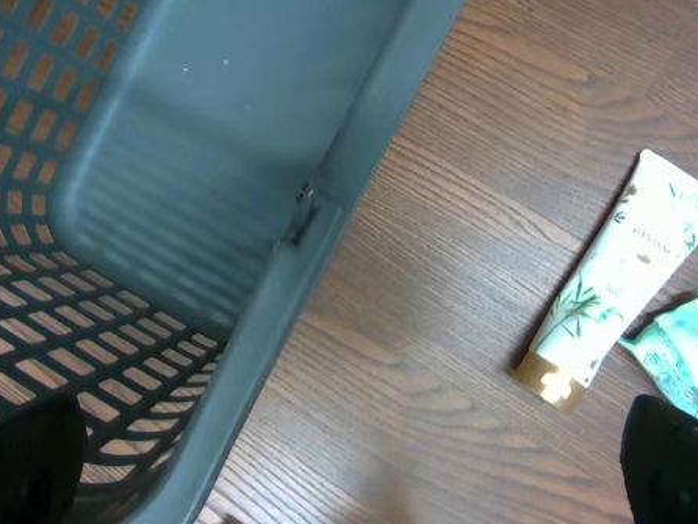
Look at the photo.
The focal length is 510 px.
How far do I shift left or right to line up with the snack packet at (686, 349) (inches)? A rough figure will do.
10in right
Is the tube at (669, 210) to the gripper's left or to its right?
Right
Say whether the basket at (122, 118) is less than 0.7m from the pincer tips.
Yes
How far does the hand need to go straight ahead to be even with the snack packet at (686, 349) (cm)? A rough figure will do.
23cm
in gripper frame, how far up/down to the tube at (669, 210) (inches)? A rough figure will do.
3in down
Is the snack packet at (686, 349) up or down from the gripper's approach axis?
Down
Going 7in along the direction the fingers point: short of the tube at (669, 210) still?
Yes
